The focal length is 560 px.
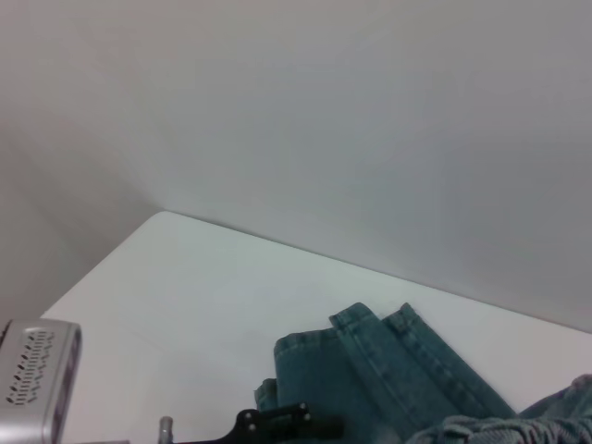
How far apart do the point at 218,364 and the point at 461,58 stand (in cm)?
42.8

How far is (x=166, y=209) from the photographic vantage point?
0.937 metres

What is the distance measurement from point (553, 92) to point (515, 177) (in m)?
0.079

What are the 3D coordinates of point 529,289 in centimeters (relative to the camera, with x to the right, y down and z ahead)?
(19.6, 5.8, 48.7)

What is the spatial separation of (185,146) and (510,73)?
453 mm

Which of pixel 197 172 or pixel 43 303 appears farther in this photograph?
pixel 43 303

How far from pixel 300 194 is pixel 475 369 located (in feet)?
0.829

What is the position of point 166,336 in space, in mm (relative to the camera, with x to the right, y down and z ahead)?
(-172, 142, 708)

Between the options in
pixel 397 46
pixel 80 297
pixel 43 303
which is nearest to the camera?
pixel 397 46

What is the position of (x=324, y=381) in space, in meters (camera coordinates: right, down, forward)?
(0.021, 0.155, 0.549)

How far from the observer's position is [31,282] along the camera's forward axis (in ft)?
4.595

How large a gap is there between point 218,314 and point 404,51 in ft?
1.405

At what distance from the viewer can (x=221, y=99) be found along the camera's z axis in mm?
567

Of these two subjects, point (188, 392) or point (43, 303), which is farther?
point (43, 303)

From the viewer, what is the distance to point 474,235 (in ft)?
1.561

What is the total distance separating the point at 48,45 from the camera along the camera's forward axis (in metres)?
0.721

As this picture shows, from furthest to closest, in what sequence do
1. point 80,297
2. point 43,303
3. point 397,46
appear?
point 43,303 > point 80,297 > point 397,46

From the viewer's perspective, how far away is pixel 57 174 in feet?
3.926

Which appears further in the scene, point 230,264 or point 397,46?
point 230,264

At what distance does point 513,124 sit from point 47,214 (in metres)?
1.319

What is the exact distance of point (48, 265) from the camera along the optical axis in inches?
55.99

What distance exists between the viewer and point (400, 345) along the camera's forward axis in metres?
0.548

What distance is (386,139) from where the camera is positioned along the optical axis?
0.455 m
